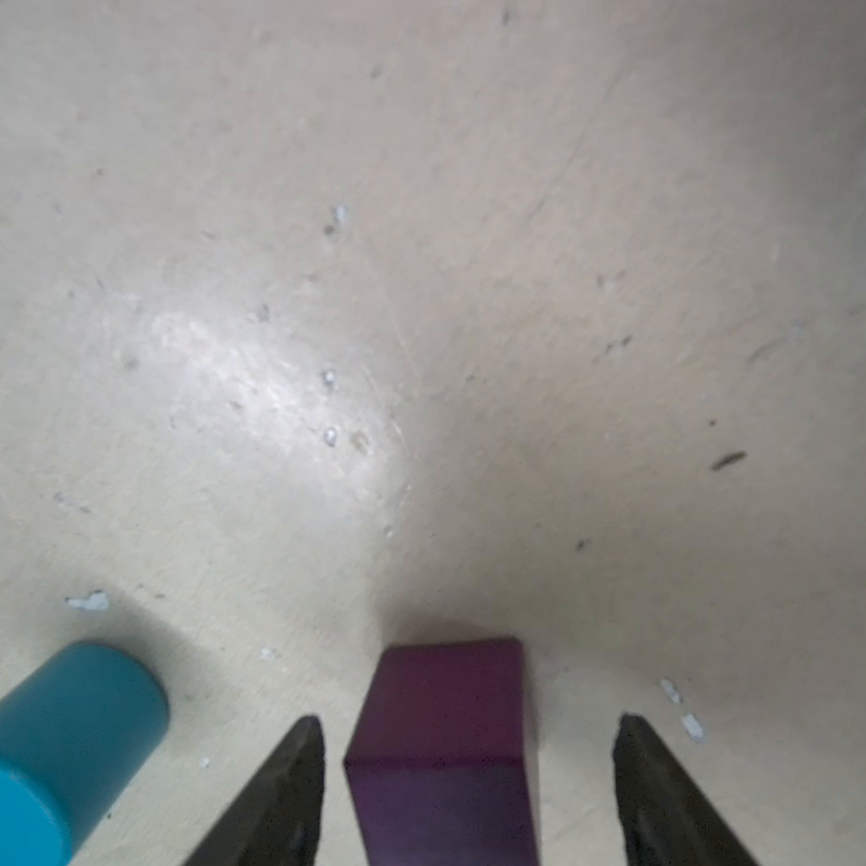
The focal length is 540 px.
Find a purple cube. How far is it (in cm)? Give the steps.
Position in the image: (440, 753)
Endpoints: (348, 779), (527, 766)
Apparent span = sqrt((527 - 348)**2 + (779 - 766)**2) = 179 px
Real span ~ 2.9 cm
Depth = focal length * real span / apparent span = 540 * 2.9 / 179 = 8.7 cm
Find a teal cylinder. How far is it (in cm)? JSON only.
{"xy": [15, 790], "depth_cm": 9.5}
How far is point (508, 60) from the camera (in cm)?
8.5
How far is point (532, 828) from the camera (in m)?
0.09
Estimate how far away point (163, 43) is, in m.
0.09
